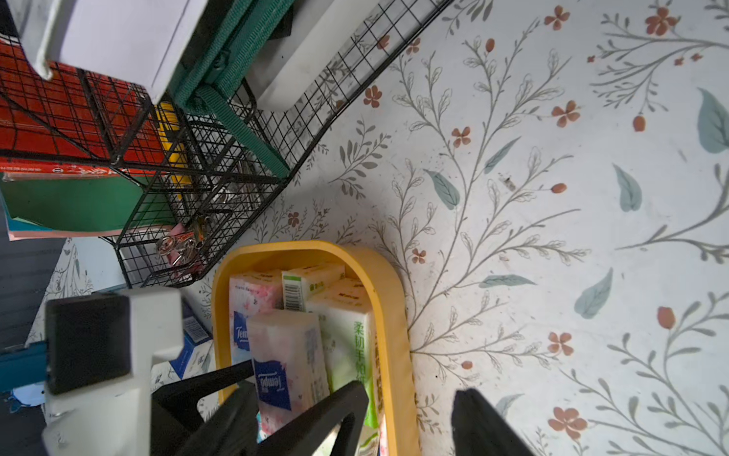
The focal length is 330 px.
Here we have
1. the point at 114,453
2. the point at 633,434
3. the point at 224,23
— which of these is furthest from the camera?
the point at 633,434

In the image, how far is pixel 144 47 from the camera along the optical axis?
0.143 m

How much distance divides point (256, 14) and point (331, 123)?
0.331 ft

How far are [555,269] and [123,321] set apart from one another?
23.8cm

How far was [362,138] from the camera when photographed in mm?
283

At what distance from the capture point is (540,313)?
0.735ft

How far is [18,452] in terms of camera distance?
2.173 ft

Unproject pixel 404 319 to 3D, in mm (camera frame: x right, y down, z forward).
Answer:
(30, 65, 255)

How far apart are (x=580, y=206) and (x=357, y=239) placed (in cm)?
16.6

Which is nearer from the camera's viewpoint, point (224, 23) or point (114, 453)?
point (114, 453)

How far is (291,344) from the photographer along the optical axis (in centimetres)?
20.7

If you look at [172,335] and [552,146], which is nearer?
[172,335]

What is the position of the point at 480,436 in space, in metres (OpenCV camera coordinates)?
(0.028, 0.047, 0.083)

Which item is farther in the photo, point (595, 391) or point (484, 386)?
point (484, 386)

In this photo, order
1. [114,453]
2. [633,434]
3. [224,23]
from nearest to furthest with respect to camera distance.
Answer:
[114,453] → [224,23] → [633,434]

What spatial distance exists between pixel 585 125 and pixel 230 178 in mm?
252

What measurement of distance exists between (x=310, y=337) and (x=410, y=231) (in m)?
0.109

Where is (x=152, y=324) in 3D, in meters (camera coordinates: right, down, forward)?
(-0.089, 0.037, 0.137)

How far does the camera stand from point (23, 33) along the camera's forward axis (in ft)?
0.424

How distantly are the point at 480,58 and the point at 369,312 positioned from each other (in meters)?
0.182

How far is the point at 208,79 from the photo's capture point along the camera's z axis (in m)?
0.212

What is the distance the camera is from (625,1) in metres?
0.191

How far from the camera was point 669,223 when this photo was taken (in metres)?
0.189
